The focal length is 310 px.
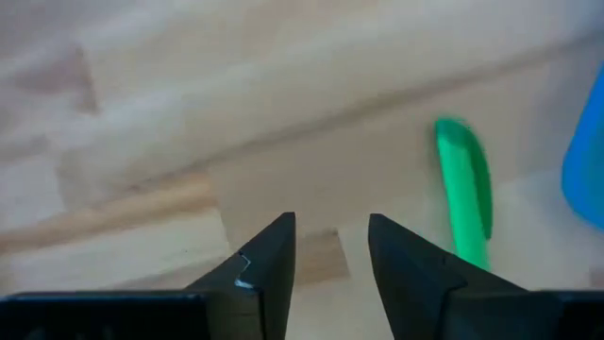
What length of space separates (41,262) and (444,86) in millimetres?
230

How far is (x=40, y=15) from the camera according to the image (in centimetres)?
16.4

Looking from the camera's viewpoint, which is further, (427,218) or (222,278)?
(427,218)

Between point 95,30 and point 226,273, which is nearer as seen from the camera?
point 226,273

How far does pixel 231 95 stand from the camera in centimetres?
15.0

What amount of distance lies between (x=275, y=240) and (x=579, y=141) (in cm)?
13.2

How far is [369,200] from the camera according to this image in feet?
0.466

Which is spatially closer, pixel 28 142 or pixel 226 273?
pixel 226 273

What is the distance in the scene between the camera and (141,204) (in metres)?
0.159

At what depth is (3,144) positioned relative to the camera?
17.0cm

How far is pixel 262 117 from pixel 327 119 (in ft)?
0.103

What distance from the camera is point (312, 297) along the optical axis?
147mm

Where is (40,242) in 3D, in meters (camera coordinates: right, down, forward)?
(-0.148, 0.039, 0.169)

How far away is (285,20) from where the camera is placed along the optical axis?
0.145 metres

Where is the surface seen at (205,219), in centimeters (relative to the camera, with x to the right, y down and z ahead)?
(-5.0, 2.4, 15.4)

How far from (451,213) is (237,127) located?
107mm

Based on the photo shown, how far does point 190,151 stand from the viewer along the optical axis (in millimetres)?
154

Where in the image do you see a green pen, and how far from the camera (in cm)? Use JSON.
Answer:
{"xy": [464, 193], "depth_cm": 13.1}
